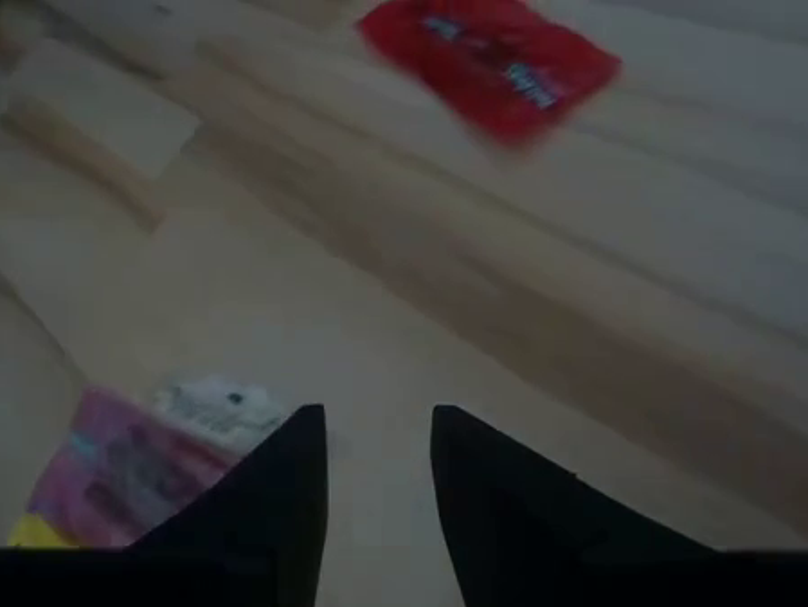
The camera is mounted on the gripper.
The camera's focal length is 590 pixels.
Q1. Scanning this photo from bottom to top, which of the red candy seen at (490, 63) or the pink candy seen at (132, 471) do you reach last?
A1. The red candy

Q2. Cropping slivers off the image's lower edge, which object is lost sooner, the pink candy seen at (132, 471) or the red candy seen at (490, 63)?
A2. The pink candy

Q3. Drawing a vertical divider line midway between the red candy seen at (490, 63) and the pink candy seen at (132, 471), which side of it is the red candy seen at (490, 63) on, right or left?
A3. Right

Q4. A gripper sweeps horizontally across the image from the right edge to the left edge. Which does it pass first, the red candy seen at (490, 63) or the pink candy seen at (132, 471)?
A4. The red candy

